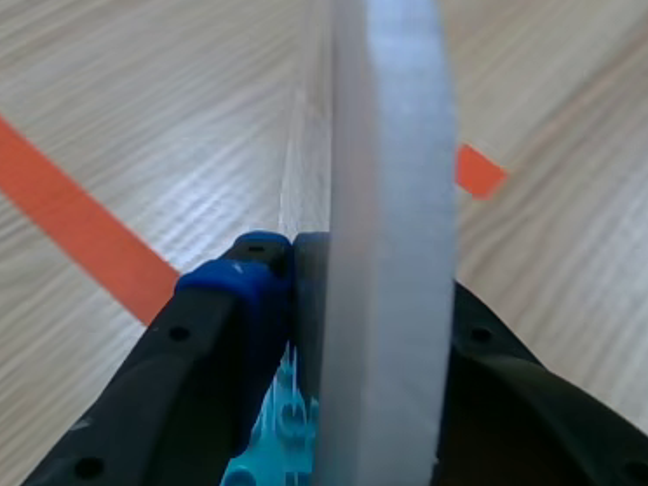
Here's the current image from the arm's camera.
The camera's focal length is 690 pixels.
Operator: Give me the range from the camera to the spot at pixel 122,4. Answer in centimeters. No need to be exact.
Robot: 27 cm from the camera.
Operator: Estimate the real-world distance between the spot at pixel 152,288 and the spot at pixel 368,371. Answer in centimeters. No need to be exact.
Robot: I get 15 cm.
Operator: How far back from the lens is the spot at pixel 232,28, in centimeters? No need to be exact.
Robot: That's 28 cm.
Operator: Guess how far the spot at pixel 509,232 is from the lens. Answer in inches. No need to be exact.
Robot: About 9 in.
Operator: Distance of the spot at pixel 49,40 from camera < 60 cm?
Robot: Yes.
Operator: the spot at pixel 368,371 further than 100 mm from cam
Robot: No.
